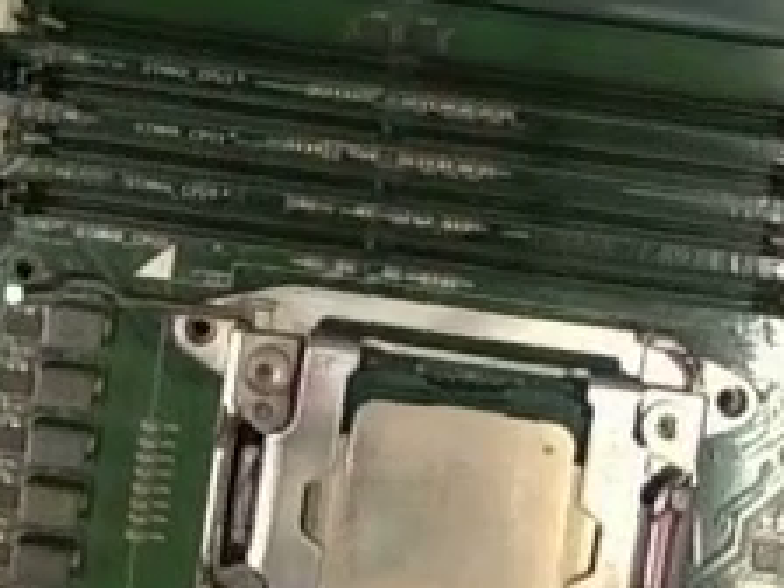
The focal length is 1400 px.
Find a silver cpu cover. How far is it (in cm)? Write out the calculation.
Position in the image: (463, 474)
Opposite edges: (210, 493), (686, 555)
Size in pixels = √((686 - 210)² + (555 - 493)²) = 480 px
Physical size ≈ 8.2 cm
Distance = focal length · physical size / size in pixels = 1400 · 8.2 / 480 = 23.9 cm
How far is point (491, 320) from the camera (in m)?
0.24
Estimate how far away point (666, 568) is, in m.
0.24
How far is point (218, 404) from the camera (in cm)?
24.4
